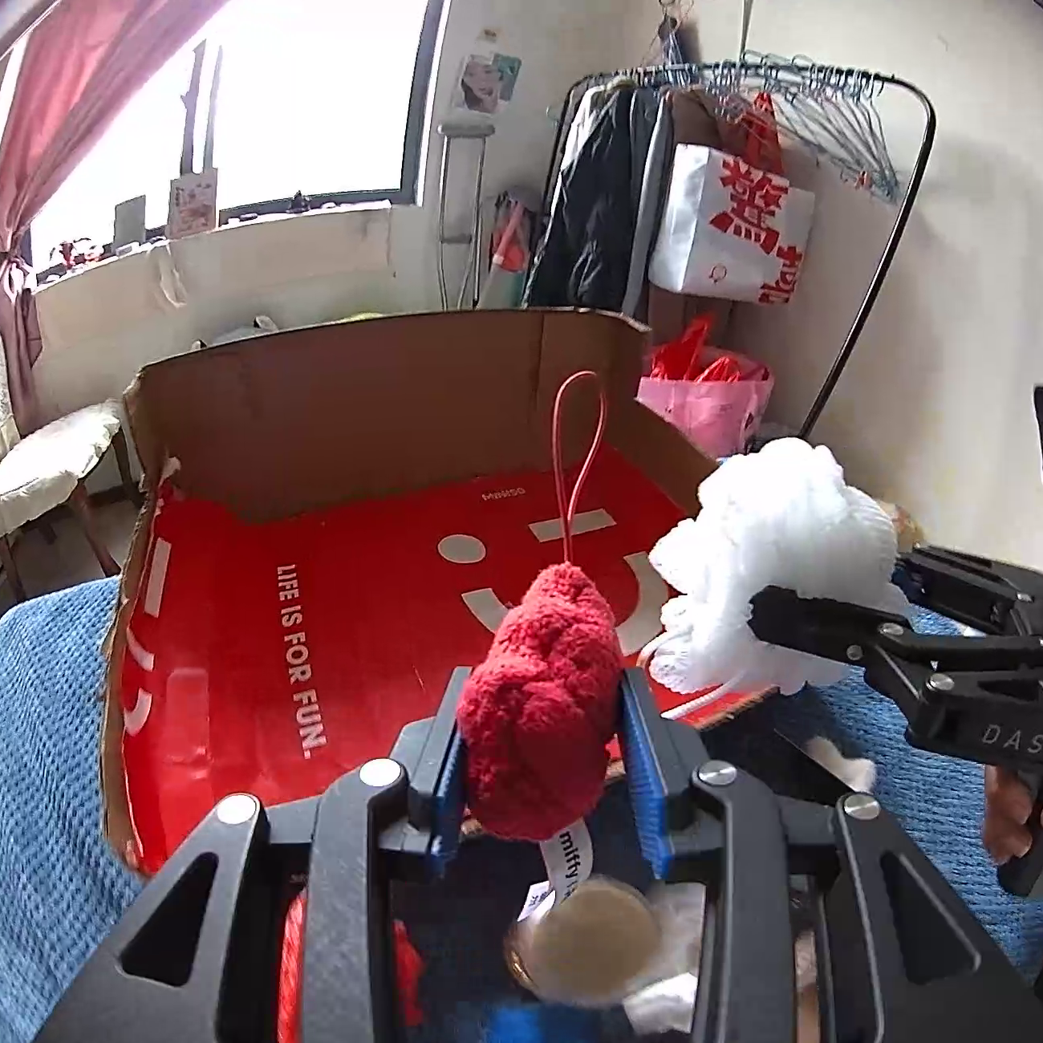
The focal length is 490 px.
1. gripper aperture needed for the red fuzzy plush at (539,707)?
33 millimetres wide.
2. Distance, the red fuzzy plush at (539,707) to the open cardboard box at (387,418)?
approx 264 millimetres
